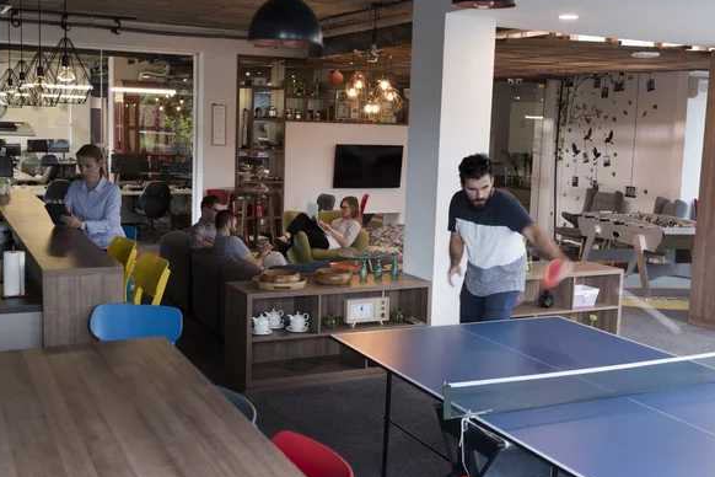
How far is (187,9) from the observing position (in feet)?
32.5

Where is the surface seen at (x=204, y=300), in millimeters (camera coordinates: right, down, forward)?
(-1413, 573, 7553)

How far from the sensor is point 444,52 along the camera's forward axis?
239 inches

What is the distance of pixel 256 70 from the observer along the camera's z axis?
13281 millimetres

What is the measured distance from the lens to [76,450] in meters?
2.39

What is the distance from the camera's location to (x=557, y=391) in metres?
3.35

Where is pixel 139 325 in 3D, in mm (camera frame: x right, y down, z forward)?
(-1072, 426, 4017)

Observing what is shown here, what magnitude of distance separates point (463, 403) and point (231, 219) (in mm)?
4635

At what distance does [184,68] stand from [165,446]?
35.2ft

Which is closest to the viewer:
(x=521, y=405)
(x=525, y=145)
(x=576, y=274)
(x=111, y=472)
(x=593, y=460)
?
(x=111, y=472)

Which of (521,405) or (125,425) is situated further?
(521,405)

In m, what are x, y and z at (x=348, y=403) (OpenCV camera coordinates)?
(-0.07, 1.17, 5.80)

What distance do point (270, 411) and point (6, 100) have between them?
8724 mm

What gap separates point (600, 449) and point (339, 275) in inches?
143

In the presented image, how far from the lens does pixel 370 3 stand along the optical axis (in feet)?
29.5

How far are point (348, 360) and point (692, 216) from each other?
844cm

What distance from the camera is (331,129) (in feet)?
44.5

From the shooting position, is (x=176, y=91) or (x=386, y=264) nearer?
(x=386, y=264)

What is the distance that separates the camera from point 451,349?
3.98 meters

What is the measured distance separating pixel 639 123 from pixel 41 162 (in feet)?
32.6

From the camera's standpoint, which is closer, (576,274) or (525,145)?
(576,274)

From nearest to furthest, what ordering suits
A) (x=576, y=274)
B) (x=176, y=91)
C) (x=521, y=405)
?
1. (x=521, y=405)
2. (x=576, y=274)
3. (x=176, y=91)

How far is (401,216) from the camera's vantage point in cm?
1490
